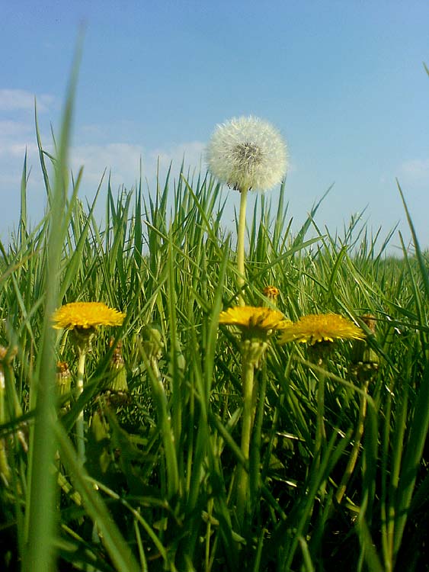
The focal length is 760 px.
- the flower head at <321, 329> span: 4.4 cm.
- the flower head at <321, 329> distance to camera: 43.5 cm.
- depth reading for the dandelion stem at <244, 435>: 38.0 cm.
